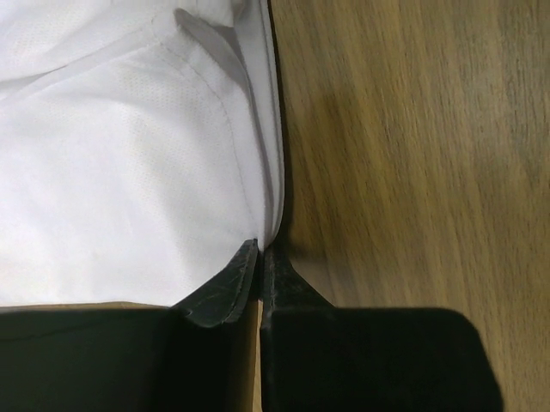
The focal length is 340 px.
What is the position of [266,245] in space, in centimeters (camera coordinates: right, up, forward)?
(-0.5, -1.5, 14.4)

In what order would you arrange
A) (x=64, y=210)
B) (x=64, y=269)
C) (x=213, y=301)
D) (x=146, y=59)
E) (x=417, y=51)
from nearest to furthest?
(x=213, y=301)
(x=417, y=51)
(x=146, y=59)
(x=64, y=210)
(x=64, y=269)

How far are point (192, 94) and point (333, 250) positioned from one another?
85mm

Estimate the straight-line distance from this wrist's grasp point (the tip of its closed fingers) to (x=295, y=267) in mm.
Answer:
17

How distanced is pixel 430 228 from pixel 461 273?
2.3 cm

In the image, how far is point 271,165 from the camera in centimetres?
13.4

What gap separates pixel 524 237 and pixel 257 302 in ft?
0.318

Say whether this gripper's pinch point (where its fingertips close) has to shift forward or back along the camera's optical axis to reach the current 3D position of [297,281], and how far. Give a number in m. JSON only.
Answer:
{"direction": "back", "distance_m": 0.054}

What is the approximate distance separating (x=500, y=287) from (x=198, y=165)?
0.426 feet

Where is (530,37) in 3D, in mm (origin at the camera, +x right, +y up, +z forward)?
(73, 50, 96)

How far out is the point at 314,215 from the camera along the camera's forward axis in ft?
0.454

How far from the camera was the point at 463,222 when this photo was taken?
0.122 m

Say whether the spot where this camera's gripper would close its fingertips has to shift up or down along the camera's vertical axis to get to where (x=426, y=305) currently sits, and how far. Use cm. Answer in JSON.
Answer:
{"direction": "down", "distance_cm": 2.3}

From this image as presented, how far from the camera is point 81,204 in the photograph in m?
0.176

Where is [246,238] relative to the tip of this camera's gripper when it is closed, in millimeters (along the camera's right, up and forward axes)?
(-8, 4, 4)

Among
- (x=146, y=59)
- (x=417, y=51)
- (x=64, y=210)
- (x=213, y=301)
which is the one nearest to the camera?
(x=213, y=301)

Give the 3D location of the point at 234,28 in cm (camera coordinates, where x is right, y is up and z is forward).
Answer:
(-1.5, 6.5, 12.0)

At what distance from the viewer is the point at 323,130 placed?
124 mm

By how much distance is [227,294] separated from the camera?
86 millimetres

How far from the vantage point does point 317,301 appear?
0.082m

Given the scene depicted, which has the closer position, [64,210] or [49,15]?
[49,15]

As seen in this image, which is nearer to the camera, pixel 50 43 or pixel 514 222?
pixel 514 222

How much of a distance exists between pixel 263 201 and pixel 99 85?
0.281 ft

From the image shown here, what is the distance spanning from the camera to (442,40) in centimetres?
10.2

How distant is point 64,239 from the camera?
0.191 meters

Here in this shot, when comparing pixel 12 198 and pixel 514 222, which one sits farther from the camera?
pixel 12 198

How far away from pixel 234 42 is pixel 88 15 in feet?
0.195
